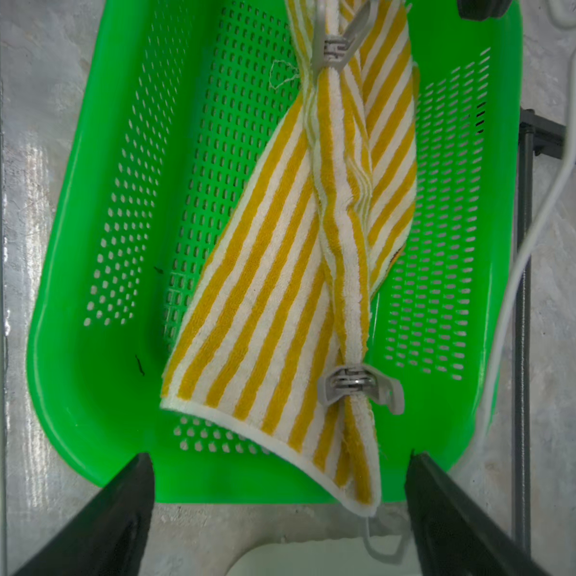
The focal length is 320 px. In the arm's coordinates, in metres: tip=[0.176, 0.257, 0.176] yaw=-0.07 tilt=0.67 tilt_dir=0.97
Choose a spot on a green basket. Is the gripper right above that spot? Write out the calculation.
Green basket: pixel (191, 92)
Going straight down, the gripper lands at: (233, 405)
Error right in the picture ≈ -0.023 m
Error up in the picture ≈ 0.201 m
Picture right, in the arm's axes = (cos(yaw), sin(yaw)) = (cos(-0.07), sin(-0.07)) = (0.998, -0.070)
Picture up, in the arm's axes = (-sin(yaw), cos(yaw)) = (0.070, 0.998)
Move = error right × picture right + error up × picture up = -0.023 × (0.998, -0.070) + 0.201 × (0.070, 0.998) = (-0.009, 0.202) m
Target = tip + move = (0.176, 0.257) + (-0.009, 0.202) = (0.167, 0.459) m
Distance to move = √((-0.009)² + 0.202²) = 0.202 m
Lined up (within 0.02 m)? 0.202 ≥ 0.02, so no
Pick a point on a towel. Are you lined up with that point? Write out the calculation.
Towel: pixel (313, 238)
Going straight down, the gripper lands at: (233, 405)
Error right in the picture ≈ 0.055 m
Error up in the picture ≈ 0.093 m
Picture right, in the arm's axes = (cos(yaw), sin(yaw)) = (cos(-0.07), sin(-0.07)) = (0.998, -0.070)
Picture up, in the arm's axes = (-sin(yaw), cos(yaw)) = (0.070, 0.998)
Move = error right × picture right + error up × picture up = 0.055 × (0.998, -0.070) + 0.093 × (0.070, 0.998) = (0.061, 0.089) m
Target = tip + move = (0.176, 0.257) + (0.061, 0.089) = (0.237, 0.346) m
Distance to move = √(0.061² + 0.089²) = 0.108 m
Lined up (within 0.02 m)? 0.108 ≥ 0.02, so no
